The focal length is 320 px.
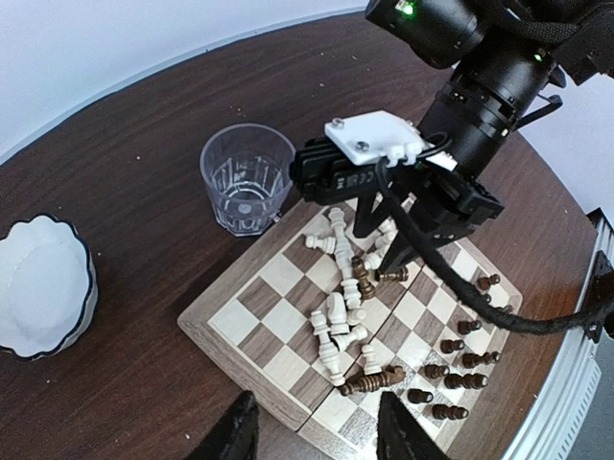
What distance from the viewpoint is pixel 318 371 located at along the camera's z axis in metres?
0.270

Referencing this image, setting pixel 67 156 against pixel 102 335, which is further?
pixel 67 156

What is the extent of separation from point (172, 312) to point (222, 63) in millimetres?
363

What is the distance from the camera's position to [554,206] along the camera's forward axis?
1.599ft

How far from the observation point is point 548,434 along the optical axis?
312 millimetres

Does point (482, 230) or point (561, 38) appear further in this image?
point (482, 230)

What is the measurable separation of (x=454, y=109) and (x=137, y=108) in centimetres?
38.1

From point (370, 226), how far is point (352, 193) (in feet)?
0.321

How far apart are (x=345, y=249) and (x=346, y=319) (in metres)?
0.066

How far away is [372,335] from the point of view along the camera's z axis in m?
0.293

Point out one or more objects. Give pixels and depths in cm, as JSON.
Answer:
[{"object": "white scalloped bowl", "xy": [38, 288], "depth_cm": 24.4}]

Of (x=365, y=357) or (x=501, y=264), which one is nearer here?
(x=365, y=357)

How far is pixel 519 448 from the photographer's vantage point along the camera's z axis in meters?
0.300

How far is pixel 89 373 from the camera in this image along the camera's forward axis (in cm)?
23.8

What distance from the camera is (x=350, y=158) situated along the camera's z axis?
0.160 m

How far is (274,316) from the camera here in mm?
281

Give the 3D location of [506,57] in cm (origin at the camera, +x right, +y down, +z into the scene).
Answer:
(11.7, -11.1, 15.3)

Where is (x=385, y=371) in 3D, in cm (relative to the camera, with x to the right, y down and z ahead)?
(6.2, 11.9, 27.0)
